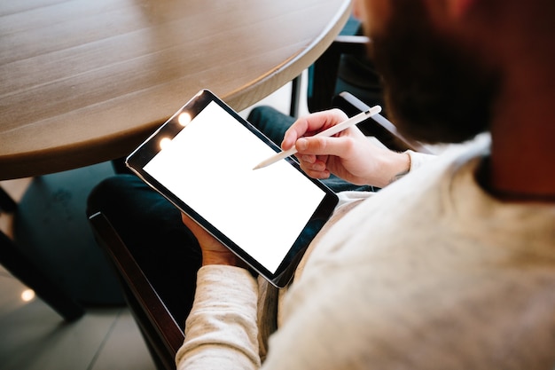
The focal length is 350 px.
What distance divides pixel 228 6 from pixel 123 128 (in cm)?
35

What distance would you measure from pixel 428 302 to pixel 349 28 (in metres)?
1.25

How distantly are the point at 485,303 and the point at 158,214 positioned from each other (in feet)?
1.84

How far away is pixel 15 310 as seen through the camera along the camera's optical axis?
40.1 inches

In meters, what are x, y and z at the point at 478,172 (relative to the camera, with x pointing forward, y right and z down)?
(0.25, 0.14, -0.01)

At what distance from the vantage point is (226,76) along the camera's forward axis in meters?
0.56

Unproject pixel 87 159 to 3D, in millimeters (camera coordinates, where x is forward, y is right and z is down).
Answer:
(496, -266, -36)

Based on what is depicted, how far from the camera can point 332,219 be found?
0.54 metres

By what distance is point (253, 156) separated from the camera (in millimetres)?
573

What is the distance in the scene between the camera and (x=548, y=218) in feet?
0.71

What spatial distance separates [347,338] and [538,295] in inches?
5.0

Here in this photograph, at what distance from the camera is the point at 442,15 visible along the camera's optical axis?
24 cm

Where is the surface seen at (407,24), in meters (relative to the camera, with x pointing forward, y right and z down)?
(0.26, 0.09, -0.12)

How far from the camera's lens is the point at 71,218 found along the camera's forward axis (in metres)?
1.18

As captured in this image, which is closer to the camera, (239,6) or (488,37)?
(488,37)

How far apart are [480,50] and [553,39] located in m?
0.04

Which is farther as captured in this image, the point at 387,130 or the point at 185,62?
the point at 387,130

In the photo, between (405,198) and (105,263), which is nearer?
(405,198)

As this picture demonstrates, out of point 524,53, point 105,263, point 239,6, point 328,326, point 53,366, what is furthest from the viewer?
point 105,263

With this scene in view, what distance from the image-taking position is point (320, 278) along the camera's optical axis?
28cm

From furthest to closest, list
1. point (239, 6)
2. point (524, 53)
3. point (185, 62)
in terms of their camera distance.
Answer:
1. point (239, 6)
2. point (185, 62)
3. point (524, 53)

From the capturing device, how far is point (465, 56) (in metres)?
0.24

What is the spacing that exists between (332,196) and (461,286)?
0.37 metres
